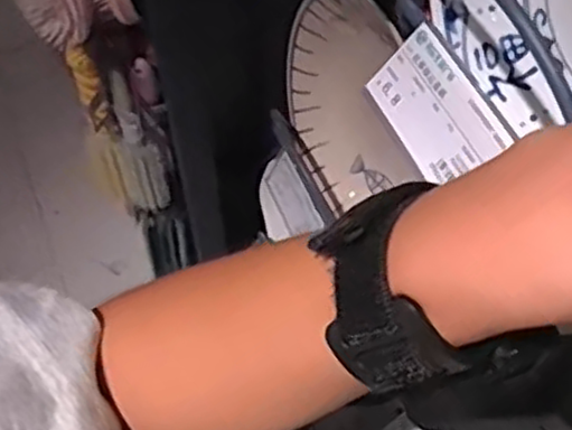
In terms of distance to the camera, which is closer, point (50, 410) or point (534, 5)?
point (50, 410)

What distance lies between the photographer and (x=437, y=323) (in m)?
0.216

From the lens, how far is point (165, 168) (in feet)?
2.980

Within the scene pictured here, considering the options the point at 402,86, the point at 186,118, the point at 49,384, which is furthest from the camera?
the point at 186,118

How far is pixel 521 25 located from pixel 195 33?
1.781 feet

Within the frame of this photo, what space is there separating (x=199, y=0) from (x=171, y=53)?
2.83 inches

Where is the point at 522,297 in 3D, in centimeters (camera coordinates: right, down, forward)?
(5.8, 2.0, 19.3)

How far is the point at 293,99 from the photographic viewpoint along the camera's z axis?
66.4 centimetres

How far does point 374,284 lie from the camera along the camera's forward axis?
0.224 m

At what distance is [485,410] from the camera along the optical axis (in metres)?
0.256

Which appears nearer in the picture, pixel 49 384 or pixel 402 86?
pixel 49 384

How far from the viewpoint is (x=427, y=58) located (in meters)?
0.328

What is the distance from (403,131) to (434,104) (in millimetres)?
21

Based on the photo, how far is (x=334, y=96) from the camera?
0.644m

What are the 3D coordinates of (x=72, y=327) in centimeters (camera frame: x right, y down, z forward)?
(-7.7, 4.1, 30.1)

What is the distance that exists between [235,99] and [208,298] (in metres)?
0.568

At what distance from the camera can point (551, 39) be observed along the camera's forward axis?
1.117 feet

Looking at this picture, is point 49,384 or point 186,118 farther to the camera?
point 186,118

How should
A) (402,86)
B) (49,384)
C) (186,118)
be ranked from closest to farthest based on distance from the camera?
1. (49,384)
2. (402,86)
3. (186,118)

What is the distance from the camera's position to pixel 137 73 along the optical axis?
789 mm

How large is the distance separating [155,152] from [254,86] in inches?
5.59

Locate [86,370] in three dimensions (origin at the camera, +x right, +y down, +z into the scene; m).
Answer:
(-0.070, 0.055, 0.293)
